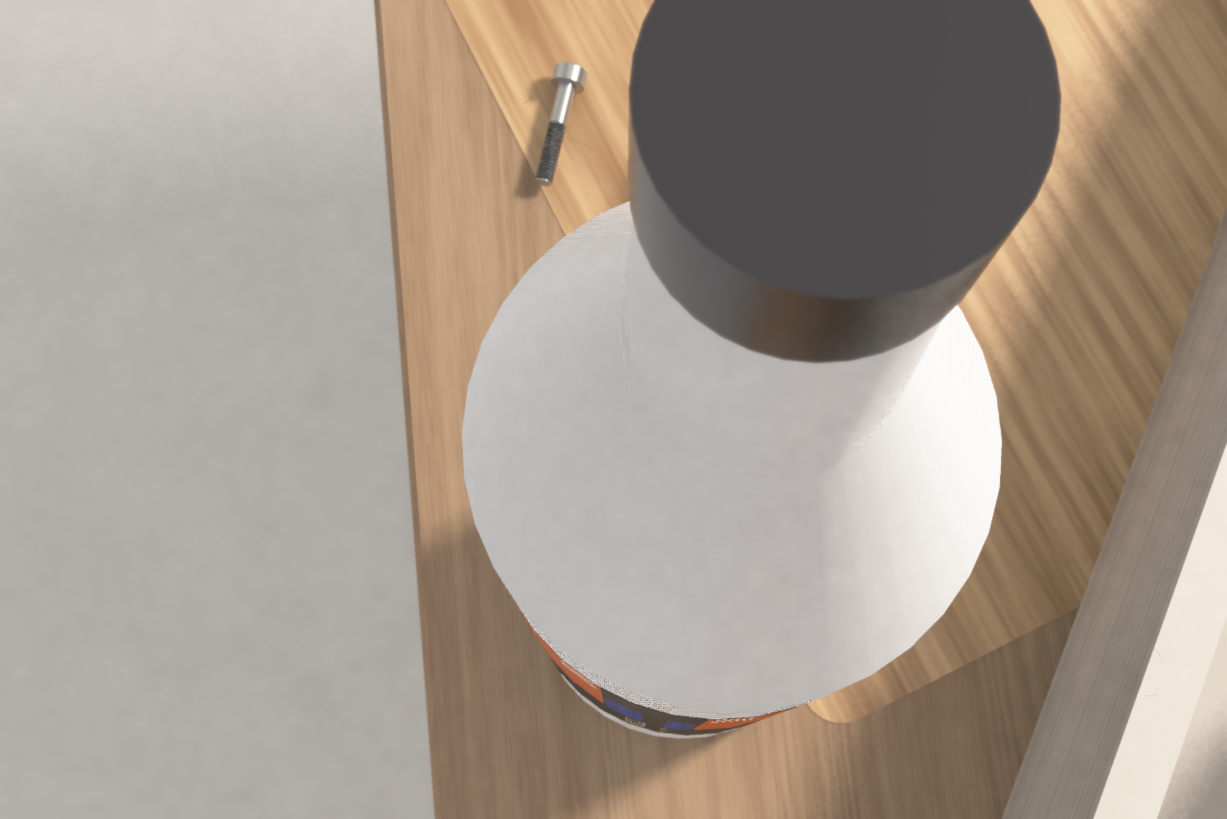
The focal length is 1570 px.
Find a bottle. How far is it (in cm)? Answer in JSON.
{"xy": [765, 357], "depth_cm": 12.6}
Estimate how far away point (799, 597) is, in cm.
18.9
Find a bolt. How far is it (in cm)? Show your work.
Location: (567, 87)
Opposite edges: (542, 185), (572, 63)
Span in pixels = sqrt((572 - 542)^2 + (185 - 63)^2) = 126 px
Physical span: about 3.5 cm
Distance = focal length * physical span / span in pixels = 1570 * 3.5 / 126 = 43.6 cm
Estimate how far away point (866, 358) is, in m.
0.126
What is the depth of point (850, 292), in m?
0.106
